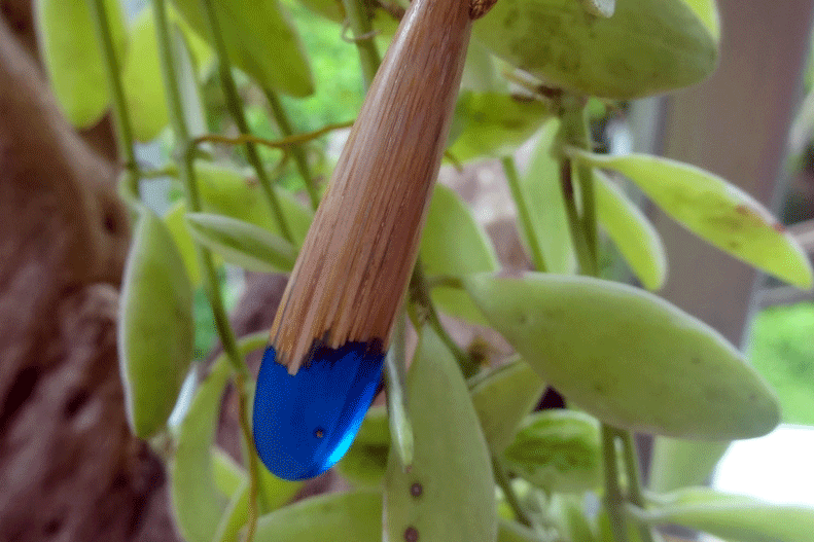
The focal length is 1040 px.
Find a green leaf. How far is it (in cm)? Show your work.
Location: (630, 357)
Endpoints: (466, 283), (775, 422)
Size in pixels = sqrt((775 - 466)^2 + (422 - 283)^2) = 339 px
Real size: about 3.8 cm
Depth = focal length * real size / size in pixels = 1040 * 3.8 / 339 = 11.7 cm
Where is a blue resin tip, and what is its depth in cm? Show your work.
Location: (313, 407)
Endpoints: (264, 465), (367, 345)
Size in pixels = sqrt((367 - 264)^2 + (465 - 345)^2) = 158 px
Real size: about 1.5 cm
Depth = focal length * real size / size in pixels = 1040 * 1.5 / 158 = 9.9 cm
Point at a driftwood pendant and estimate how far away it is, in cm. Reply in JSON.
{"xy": [364, 236], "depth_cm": 9.4}
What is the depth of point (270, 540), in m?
0.131
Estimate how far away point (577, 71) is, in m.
0.114
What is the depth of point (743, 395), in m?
0.114
